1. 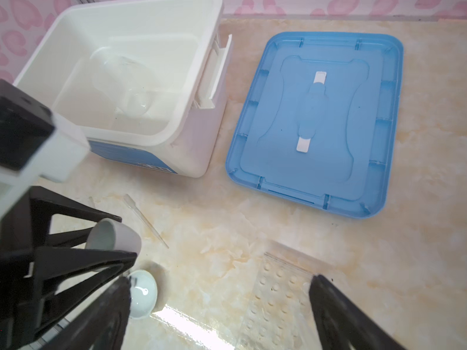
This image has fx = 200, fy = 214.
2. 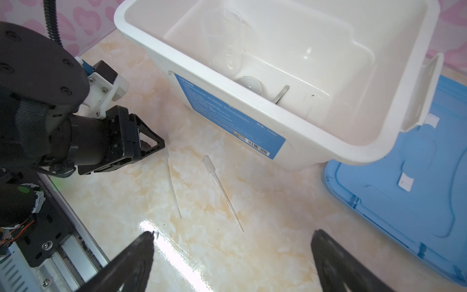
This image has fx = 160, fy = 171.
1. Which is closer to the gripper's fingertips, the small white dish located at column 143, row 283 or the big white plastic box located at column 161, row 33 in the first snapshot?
the small white dish
